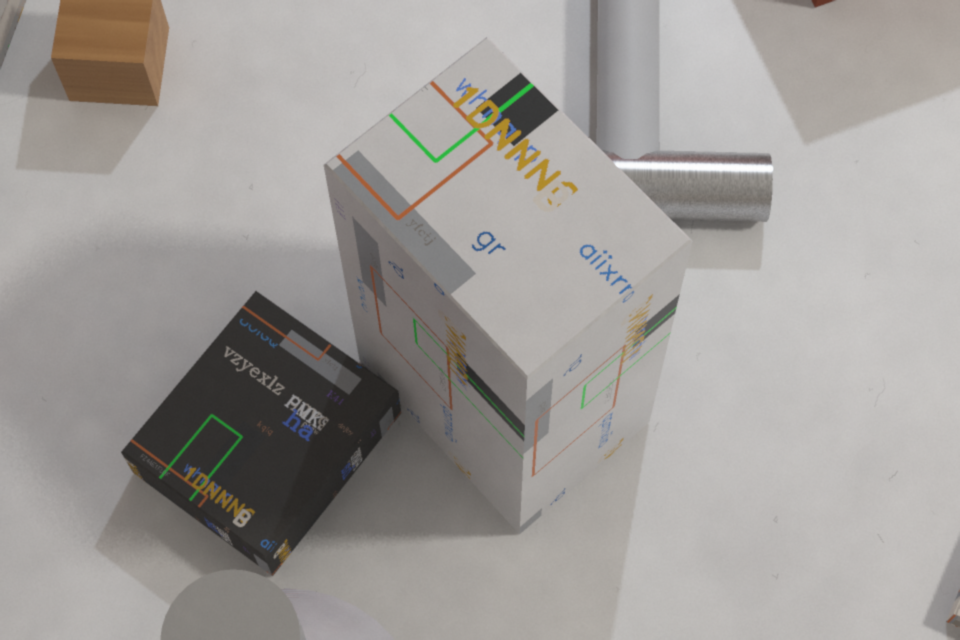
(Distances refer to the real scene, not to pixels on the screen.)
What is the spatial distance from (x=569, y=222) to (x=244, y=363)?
18.8 centimetres

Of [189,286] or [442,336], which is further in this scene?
[189,286]

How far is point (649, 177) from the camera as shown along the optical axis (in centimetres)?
76.6

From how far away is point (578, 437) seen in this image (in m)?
0.69

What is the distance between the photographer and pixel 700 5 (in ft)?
2.70

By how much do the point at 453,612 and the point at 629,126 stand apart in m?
0.20

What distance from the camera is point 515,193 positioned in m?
0.60

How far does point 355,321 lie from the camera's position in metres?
0.72

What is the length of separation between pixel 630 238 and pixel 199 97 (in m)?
0.28

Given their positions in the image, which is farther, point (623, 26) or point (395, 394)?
point (623, 26)

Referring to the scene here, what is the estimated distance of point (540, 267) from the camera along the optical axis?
0.59 m

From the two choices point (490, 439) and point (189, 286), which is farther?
point (189, 286)

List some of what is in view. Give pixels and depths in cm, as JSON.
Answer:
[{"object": "box", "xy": [263, 432], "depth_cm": 72.8}]

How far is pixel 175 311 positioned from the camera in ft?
2.54

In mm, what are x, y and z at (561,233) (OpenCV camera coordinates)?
(24, -26, 594)

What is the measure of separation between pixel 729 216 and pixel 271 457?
20.2cm

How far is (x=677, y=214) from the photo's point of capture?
30.43 inches

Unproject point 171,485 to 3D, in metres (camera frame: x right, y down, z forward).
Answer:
(-0.112, 0.060, 0.721)
